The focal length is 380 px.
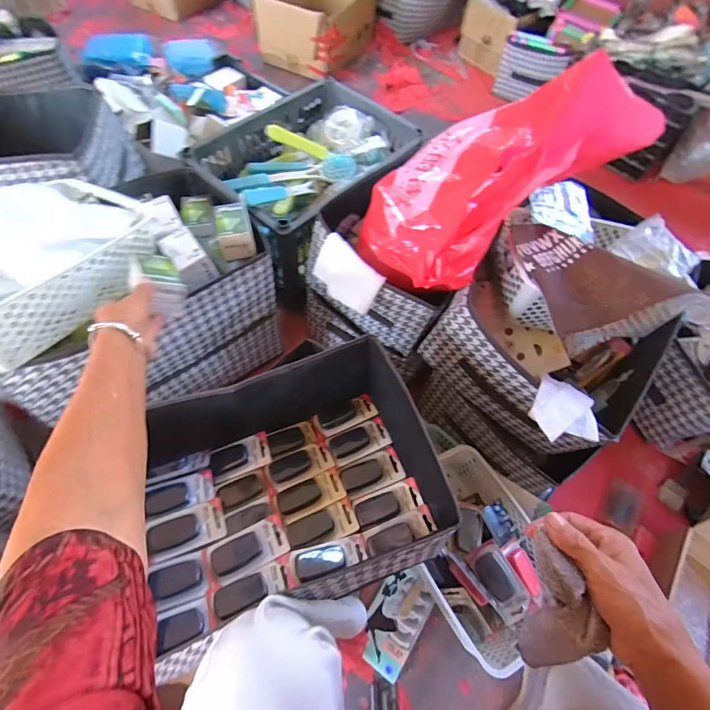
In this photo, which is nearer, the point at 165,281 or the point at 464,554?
the point at 165,281

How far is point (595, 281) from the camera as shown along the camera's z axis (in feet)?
1.688

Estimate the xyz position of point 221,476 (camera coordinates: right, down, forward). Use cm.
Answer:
(-21.1, 19.2, 60.1)

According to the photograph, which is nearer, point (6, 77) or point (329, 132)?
point (329, 132)

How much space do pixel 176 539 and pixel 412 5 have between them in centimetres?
197.3

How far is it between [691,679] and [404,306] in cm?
50.3

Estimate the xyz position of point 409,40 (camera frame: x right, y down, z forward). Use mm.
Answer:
(228, -1319, 1597)

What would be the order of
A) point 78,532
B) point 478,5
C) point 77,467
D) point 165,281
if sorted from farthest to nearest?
point 478,5 > point 165,281 > point 77,467 > point 78,532

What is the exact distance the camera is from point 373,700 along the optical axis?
0.616 meters

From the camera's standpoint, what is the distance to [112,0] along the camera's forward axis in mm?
1630

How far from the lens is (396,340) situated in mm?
715

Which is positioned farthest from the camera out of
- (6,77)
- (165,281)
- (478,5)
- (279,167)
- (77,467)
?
(478,5)

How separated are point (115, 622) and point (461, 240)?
0.469 meters

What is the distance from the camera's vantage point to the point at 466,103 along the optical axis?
1.430 meters

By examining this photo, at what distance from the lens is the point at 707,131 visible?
3.672 ft

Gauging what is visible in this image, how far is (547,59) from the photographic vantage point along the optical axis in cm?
126.9

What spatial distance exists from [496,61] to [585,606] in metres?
1.793

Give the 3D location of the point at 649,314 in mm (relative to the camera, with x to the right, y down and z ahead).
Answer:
(450, -62, 582)

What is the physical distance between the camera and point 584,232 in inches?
24.97

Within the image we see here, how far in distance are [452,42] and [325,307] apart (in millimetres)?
1484

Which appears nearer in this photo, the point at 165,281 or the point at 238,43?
the point at 165,281

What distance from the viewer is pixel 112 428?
0.934ft

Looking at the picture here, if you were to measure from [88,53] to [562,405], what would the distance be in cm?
186.8
